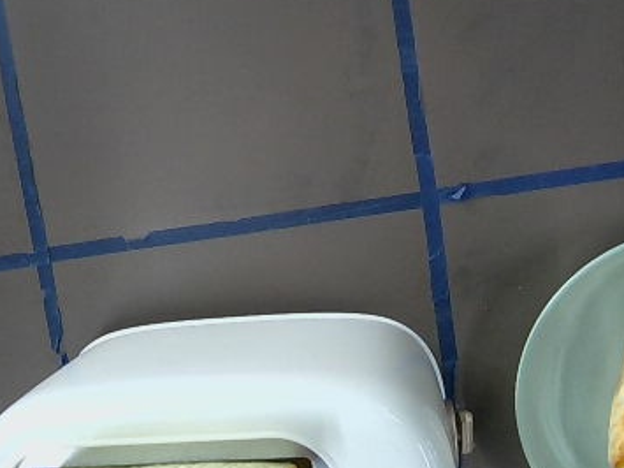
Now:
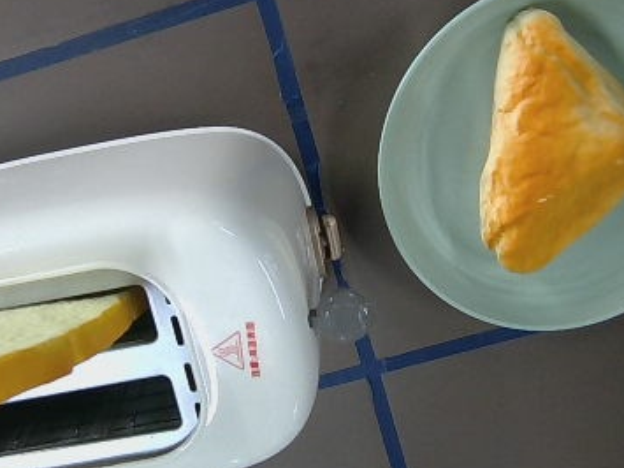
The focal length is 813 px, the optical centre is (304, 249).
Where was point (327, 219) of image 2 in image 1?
[464, 415]
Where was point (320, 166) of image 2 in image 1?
[457, 364]
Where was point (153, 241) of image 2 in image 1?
[329, 418]
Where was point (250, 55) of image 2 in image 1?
[409, 254]
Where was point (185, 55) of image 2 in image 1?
[350, 246]
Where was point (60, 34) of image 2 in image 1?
[242, 211]
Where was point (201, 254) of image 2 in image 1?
[376, 439]
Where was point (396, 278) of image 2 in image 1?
out of view
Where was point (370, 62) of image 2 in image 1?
[518, 277]
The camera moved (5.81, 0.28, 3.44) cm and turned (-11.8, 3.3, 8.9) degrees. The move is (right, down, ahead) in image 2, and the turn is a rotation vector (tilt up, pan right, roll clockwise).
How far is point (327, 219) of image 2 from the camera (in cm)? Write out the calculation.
Same point in image 1: (464, 415)
Lens distortion: small
With the camera's turn undone = (464, 415) rotated by (11.8, -3.3, -8.9) degrees = (424, 223)
Shift in x = 424 - 327 = 97 px
Pixels from centre = 424 - 304 = 120 px
Depth = (focal length * move right - pixels from centre * move ahead) / shift = (813 * 5.81 - 120 * 3.44) / 97 = (4723.53 - 412.8) / 97 = 4310.73 / 97 = 44.4 cm
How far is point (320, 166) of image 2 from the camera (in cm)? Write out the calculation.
Same point in image 1: (457, 364)
Lens distortion: small
With the camera's turn undone = (457, 364) rotated by (11.8, -3.3, -8.9) degrees = (411, 175)
Shift in x = 411 - 320 = 91 px
Pixels from centre = 411 - 304 = 107 px
Depth = (focal length * move right - pixels from centre * move ahead) / shift = (813 * 5.81 - 107 * 3.44) / 91 = (4723.53 - 368.08) / 91 = 4355.45 / 91 = 47.9 cm
